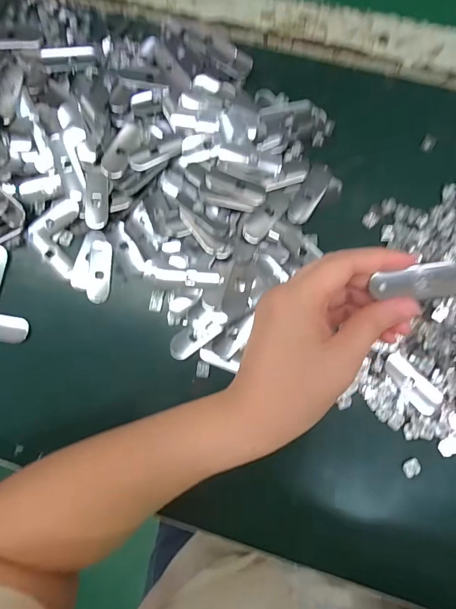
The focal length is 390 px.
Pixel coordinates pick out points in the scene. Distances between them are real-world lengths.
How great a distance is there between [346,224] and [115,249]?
0.19 m

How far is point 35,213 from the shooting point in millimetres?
336

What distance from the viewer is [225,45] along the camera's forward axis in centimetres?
34.0

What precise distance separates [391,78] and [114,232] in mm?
268

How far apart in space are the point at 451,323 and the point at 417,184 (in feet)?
0.38

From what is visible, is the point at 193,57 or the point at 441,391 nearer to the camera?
the point at 441,391

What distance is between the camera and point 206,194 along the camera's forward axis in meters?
0.32

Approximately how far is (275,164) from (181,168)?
0.08 meters

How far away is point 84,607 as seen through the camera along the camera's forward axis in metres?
0.43

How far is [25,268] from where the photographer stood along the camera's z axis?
1.095 ft

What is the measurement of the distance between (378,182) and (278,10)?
0.17 m

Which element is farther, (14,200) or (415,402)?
(14,200)

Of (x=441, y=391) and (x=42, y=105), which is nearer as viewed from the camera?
(x=441, y=391)

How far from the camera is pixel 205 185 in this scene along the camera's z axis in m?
0.32

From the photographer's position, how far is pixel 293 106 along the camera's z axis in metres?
0.33

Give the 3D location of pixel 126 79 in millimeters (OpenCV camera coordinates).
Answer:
(-88, -193, 337)

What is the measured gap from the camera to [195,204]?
0.31 m

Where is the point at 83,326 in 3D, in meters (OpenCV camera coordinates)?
(-0.122, 0.018, 0.331)

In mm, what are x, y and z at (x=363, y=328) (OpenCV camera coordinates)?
(74, 13, 212)

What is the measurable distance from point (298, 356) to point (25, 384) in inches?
9.54

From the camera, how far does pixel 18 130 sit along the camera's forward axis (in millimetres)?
329
